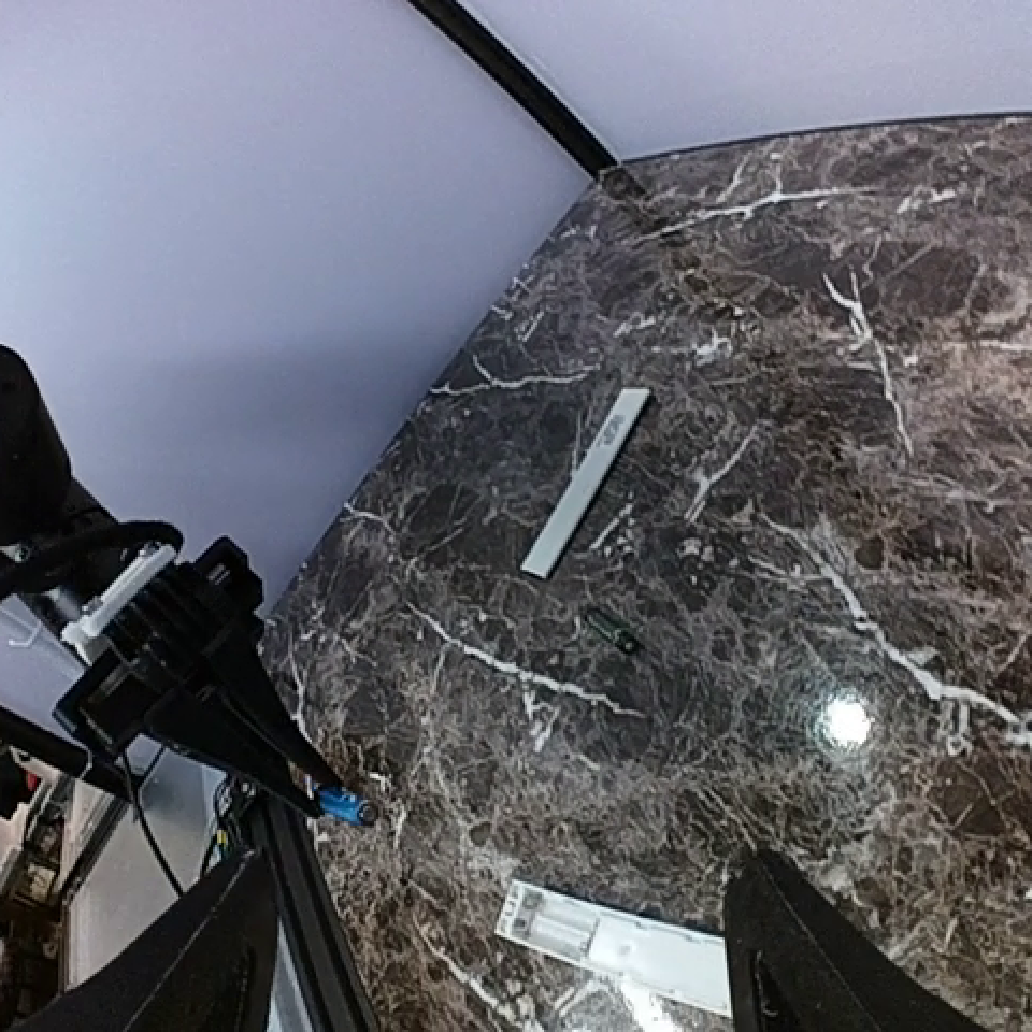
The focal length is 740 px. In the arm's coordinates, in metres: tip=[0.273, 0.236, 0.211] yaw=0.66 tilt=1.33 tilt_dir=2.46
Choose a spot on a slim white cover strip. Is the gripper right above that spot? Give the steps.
Slim white cover strip: at (588, 482)
Where the gripper would land: (908, 969)
Offset right in the image ≈ -0.116 m
Offset up in the image ≈ 0.343 m
Image right, in the arm's axes = (cos(yaw), sin(yaw)) = (cos(0.66), sin(0.66)) = (0.790, 0.613)
Image up, in the arm's axes = (-sin(yaw), cos(yaw)) = (-0.613, 0.790)
Move = offset right × image right + offset up × image up = -0.116 × (0.790, 0.613) + 0.343 × (-0.613, 0.790) = (-0.302, 0.200) m
Goal = tip + move = (0.273, 0.236) + (-0.302, 0.200) = (-0.029, 0.436) m
Distance to move = √((-0.302)² + 0.200²) = 0.362 m
Lined up (within 0.02 m)? 0.362 ≥ 0.02, so no
